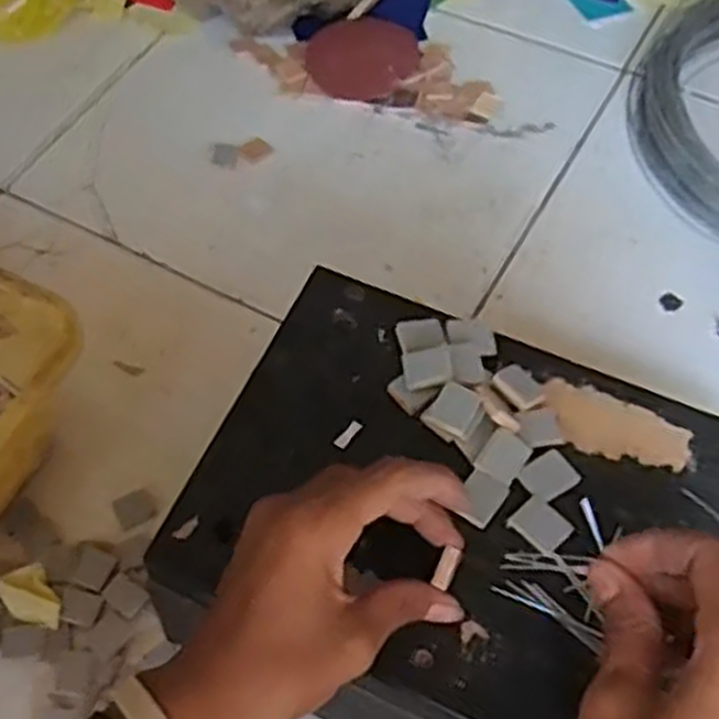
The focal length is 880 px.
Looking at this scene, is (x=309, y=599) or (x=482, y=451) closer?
(x=309, y=599)

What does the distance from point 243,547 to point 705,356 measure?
427 millimetres

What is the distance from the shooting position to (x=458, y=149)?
75.6cm

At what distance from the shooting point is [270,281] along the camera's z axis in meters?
0.68

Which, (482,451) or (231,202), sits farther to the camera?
(231,202)

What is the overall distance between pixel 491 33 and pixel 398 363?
49.1 centimetres

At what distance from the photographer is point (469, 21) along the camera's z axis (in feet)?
2.82

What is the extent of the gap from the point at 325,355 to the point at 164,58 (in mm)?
451

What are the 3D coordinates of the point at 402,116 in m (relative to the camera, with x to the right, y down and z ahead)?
(0.034, -0.209, 0.774)

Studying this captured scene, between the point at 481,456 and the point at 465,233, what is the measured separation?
0.975ft

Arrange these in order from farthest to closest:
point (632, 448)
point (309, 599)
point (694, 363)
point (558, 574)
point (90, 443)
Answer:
1. point (694, 363)
2. point (90, 443)
3. point (632, 448)
4. point (558, 574)
5. point (309, 599)

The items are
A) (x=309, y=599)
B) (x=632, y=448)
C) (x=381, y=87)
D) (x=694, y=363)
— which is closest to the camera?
(x=309, y=599)

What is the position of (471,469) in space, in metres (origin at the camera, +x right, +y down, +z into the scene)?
(0.054, 0.055, 0.449)

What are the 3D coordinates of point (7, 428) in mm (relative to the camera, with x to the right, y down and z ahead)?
(-192, 38, 456)

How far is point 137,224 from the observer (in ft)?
2.27

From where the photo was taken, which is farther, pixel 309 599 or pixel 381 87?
pixel 381 87

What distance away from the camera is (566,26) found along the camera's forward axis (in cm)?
86.8

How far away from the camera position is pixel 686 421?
0.49 metres

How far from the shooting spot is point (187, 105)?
0.76 m

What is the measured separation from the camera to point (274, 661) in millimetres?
349

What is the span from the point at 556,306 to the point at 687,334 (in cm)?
9.2

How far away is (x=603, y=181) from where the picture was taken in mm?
757

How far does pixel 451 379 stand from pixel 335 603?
146mm
